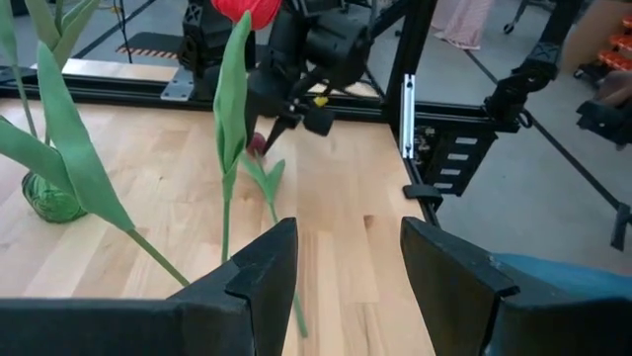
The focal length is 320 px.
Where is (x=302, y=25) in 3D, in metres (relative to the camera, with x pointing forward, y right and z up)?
(0.386, -0.019, 0.189)

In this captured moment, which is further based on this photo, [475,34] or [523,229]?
[475,34]

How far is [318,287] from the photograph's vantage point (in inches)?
14.51

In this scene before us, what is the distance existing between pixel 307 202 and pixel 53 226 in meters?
0.321

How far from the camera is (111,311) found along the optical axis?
0.035 metres

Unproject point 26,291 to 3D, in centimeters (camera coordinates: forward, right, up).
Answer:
(32.9, -30.4, -11.4)

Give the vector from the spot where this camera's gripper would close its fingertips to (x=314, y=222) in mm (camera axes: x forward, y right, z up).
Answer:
(330, -16, -38)

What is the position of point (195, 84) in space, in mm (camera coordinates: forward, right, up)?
(601, -233, 182)

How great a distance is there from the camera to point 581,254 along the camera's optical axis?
161.2cm

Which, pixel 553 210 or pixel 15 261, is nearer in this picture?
pixel 15 261

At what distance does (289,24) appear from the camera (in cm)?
38.4

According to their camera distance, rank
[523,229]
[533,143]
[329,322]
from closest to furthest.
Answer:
[329,322] → [523,229] → [533,143]

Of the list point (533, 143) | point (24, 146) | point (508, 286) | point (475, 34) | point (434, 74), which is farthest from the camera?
point (475, 34)

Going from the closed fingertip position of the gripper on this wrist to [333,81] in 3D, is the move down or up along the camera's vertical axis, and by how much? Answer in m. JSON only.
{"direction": "up", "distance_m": 0.143}

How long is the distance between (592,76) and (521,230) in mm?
2834

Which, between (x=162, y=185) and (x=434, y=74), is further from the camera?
(x=434, y=74)

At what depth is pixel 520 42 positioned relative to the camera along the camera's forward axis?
4.308 m

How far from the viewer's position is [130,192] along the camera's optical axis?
445 millimetres

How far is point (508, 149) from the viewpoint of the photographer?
7.459ft

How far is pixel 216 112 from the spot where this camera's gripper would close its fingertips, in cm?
12.4

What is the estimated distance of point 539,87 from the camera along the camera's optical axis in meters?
0.603

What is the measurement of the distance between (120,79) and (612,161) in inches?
119.99

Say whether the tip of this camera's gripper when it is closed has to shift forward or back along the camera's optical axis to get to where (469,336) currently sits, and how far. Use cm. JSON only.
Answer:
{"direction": "back", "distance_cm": 4.3}

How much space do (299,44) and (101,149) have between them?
0.358 metres

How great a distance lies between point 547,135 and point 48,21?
3.017 metres

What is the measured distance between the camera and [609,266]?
1577mm

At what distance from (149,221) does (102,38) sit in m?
3.287
